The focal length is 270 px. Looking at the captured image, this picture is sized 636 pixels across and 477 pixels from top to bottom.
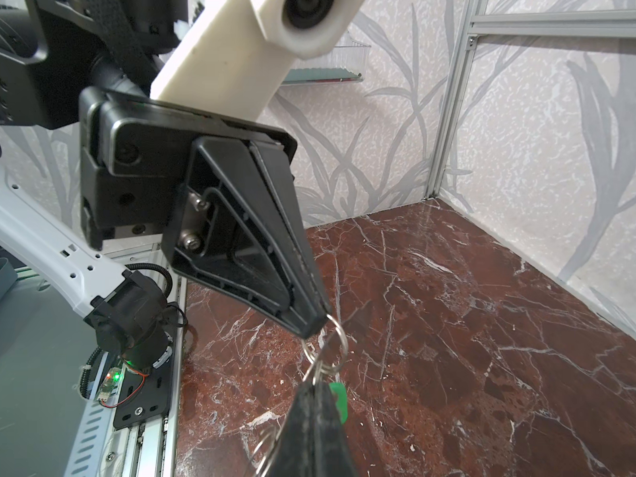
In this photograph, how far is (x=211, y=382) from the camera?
40.5cm

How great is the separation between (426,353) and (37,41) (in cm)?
51.7

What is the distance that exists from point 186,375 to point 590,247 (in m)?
0.745

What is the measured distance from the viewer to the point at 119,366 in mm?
420

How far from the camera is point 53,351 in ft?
1.468

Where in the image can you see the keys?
(340, 402)

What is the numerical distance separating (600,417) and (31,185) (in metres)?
1.025

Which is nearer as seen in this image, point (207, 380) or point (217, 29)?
point (217, 29)

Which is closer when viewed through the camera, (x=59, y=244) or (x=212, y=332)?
(x=59, y=244)

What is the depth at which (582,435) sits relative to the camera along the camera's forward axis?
1.140 ft

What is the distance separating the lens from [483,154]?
685 millimetres

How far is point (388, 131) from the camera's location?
0.727 m

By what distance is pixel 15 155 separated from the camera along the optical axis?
1.637 ft

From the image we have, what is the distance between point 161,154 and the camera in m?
0.098

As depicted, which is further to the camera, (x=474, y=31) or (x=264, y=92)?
(x=474, y=31)

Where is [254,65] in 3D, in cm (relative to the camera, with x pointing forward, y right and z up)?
(11.7, -2.8, 7.0)

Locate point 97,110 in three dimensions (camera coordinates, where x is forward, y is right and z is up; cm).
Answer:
(9.0, -7.5, 4.1)

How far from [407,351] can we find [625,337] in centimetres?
35.4
